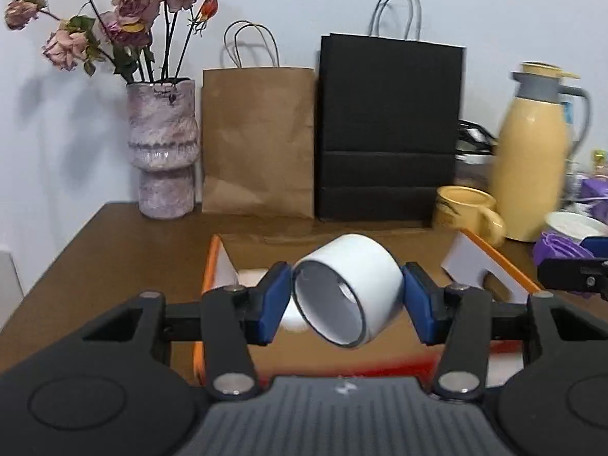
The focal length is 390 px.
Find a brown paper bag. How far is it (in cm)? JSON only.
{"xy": [257, 112], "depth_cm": 66.4}
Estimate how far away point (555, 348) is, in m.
0.065
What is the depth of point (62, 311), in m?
0.348
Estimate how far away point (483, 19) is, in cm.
74.9
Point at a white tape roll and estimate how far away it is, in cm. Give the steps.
Position in the image: (345, 285)
Edge pixels: (317, 249), (382, 329)
Apparent size = √((382 − 317)² + (329 − 249)²) = 103 px
Real size ≈ 3.9 cm
Distance from the camera = focal length × real size / apparent size = 390 × 3.9 / 103 = 14.8 cm
